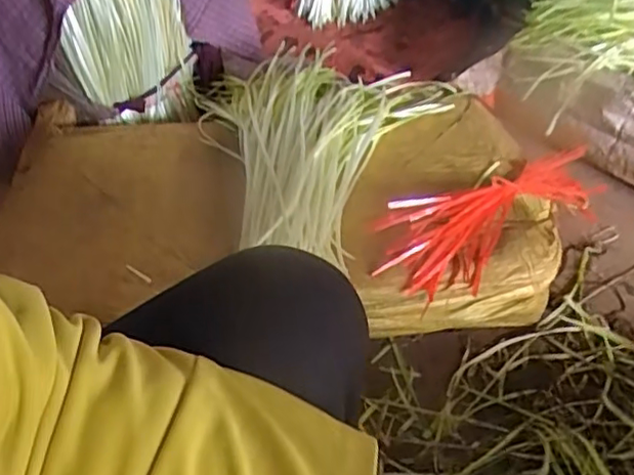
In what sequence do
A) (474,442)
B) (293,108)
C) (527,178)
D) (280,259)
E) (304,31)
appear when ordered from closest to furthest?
(280,259)
(474,442)
(527,178)
(293,108)
(304,31)

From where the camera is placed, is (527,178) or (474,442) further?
(527,178)

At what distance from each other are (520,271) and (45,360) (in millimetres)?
571

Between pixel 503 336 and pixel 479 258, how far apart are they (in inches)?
5.56

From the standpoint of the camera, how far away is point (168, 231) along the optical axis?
2.618 feet

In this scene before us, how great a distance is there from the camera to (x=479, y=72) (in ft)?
3.515

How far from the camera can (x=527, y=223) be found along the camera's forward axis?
77.7 cm

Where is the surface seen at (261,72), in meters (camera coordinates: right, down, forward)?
(-0.089, -0.265, 1.015)

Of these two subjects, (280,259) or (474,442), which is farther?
(474,442)

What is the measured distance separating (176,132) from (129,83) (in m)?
0.108

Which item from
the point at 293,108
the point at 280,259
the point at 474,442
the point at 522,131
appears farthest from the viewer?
the point at 522,131

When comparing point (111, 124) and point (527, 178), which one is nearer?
point (527, 178)

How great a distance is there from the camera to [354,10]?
51.98 inches

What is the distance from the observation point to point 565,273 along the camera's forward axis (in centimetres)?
87.9

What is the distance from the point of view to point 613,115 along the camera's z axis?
0.933 m

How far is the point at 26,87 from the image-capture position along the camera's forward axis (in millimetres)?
956

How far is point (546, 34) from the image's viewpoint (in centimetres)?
99.2

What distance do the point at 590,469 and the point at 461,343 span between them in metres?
0.211

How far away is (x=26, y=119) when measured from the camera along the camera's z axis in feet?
3.114

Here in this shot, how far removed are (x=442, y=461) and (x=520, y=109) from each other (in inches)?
23.46

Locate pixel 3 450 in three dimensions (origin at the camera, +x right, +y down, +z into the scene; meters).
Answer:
(-0.134, 0.091, 0.266)

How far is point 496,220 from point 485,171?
0.088 m

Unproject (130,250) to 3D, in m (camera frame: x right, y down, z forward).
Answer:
(-0.221, 0.015, 0.747)
